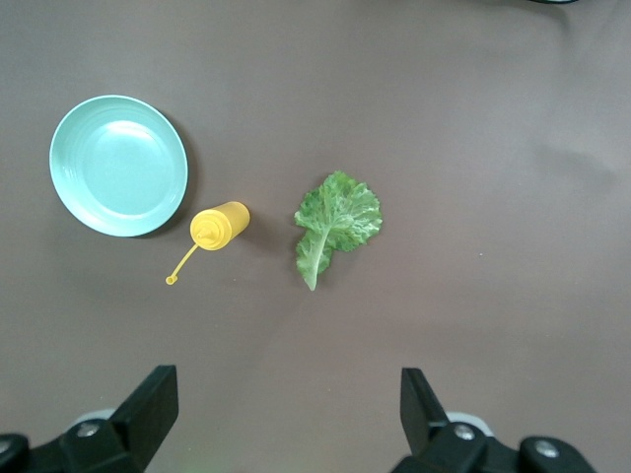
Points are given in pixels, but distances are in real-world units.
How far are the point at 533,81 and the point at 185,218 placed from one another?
21.42 inches

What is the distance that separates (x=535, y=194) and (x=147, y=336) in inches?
25.27

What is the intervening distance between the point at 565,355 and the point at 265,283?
49.3 cm

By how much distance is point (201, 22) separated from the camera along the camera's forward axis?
53.0 centimetres

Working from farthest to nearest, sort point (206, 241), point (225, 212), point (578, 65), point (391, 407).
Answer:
1. point (391, 407)
2. point (578, 65)
3. point (225, 212)
4. point (206, 241)

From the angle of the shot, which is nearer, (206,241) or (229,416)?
(206,241)

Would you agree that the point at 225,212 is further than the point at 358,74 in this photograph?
No

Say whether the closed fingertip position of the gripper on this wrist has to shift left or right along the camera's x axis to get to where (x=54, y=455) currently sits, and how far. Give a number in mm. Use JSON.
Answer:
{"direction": "left", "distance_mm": 58}

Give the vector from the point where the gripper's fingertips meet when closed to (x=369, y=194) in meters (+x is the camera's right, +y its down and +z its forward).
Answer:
(0.086, -0.123, 0.397)

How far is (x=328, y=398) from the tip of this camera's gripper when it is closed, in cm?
50.7

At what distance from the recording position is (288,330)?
0.61 metres

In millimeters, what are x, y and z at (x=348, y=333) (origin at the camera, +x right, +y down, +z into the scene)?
(48, 152, 607)

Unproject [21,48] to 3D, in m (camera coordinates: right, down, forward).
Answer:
(-0.423, -0.270, 0.540)

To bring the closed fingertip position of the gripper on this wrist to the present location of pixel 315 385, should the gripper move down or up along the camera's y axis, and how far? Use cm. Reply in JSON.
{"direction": "down", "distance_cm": 18.2}

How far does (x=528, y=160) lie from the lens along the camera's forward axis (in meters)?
0.56

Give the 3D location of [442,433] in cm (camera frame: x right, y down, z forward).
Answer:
(3.5, 5.5, 10.6)

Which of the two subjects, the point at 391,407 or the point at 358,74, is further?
the point at 391,407

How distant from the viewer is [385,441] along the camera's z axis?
638 mm

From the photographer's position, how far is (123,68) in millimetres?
542

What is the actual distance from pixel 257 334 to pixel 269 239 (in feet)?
0.51

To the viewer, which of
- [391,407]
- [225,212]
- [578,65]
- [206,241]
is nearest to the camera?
[206,241]

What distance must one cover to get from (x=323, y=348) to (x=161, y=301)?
10.59 inches

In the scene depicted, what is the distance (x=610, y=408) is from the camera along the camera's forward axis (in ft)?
2.04

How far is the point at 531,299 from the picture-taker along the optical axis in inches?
23.29

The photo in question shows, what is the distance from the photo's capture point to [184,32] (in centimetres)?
53.3

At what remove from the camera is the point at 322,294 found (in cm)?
59.6

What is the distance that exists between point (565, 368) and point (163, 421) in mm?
674
